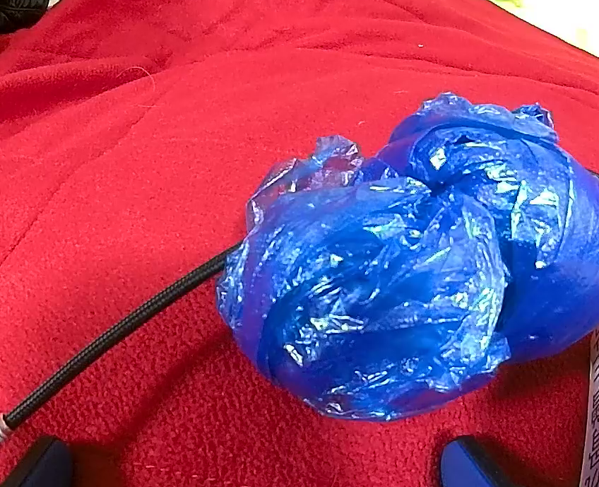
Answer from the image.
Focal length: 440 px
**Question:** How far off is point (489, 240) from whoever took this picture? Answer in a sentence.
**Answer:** I'd estimate 8 cm.

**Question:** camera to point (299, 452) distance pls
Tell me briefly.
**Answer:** 10 cm from the camera.

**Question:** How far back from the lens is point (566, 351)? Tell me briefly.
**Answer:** 13 cm from the camera.

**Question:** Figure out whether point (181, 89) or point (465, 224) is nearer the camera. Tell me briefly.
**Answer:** Point (465, 224), it seems.

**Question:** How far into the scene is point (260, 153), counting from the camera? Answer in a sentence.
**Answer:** I'd estimate 20 cm.

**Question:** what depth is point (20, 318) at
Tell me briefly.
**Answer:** Estimated at 13 cm.

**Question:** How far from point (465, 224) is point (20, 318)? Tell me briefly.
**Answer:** ~14 cm

